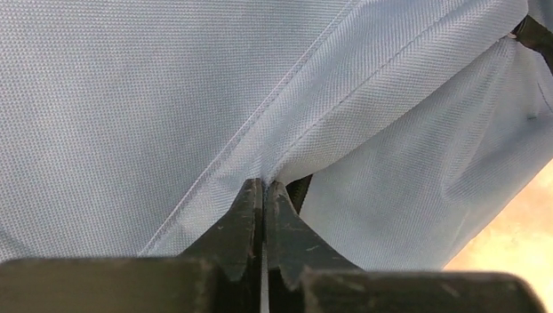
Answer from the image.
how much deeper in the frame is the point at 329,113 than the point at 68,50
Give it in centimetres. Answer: 2.6cm.
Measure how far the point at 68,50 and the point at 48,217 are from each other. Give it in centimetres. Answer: 5.7cm.
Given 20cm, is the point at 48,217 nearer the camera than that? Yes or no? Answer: Yes.
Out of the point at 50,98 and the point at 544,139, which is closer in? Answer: The point at 50,98.
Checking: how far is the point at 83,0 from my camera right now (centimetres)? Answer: 11.6cm.
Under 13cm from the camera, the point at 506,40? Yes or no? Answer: No.
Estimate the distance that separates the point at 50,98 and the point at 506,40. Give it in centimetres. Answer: 18.5cm.
